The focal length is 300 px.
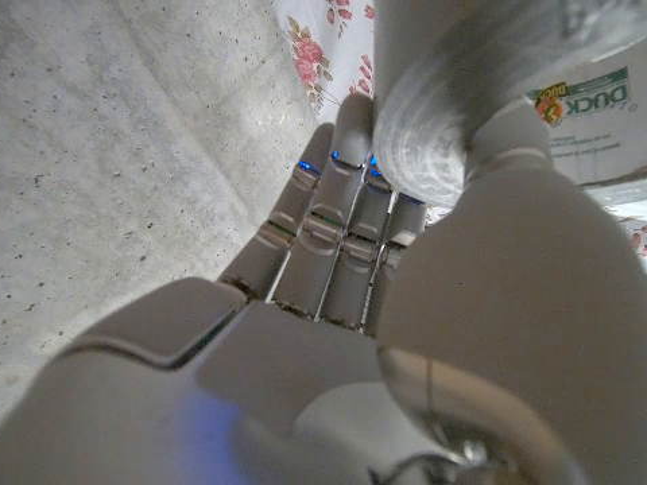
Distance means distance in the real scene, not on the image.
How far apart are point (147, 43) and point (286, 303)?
51.7cm

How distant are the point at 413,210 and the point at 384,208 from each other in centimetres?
1.2

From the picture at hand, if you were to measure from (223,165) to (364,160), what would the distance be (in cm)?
54.8

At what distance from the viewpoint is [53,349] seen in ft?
1.45

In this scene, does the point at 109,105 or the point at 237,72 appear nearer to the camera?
the point at 109,105

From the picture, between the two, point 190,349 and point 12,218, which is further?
point 12,218

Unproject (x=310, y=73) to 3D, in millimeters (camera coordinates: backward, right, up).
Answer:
(-565, -21, 290)

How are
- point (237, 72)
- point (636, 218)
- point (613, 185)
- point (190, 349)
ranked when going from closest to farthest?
point (190, 349) → point (613, 185) → point (636, 218) → point (237, 72)

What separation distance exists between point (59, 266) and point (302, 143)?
0.55 metres

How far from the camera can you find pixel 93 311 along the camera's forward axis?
0.48 m

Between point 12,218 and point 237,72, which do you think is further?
point 237,72

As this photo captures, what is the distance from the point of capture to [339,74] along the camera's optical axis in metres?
0.54

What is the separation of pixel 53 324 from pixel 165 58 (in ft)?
1.28

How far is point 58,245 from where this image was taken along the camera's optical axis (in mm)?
427

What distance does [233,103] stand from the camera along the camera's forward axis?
1.947 ft

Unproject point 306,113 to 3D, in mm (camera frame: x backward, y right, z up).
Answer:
(-783, -40, 307)

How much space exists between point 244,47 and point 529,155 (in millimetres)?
637

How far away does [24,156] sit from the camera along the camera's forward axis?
1.259 feet

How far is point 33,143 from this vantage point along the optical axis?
0.39 meters

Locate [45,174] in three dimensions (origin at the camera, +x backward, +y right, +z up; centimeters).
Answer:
(-40.2, -34.9, 7.9)

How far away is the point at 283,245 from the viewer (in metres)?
0.11

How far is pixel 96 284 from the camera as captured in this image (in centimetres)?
47.5

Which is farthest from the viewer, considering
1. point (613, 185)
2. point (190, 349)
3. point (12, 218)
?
point (12, 218)
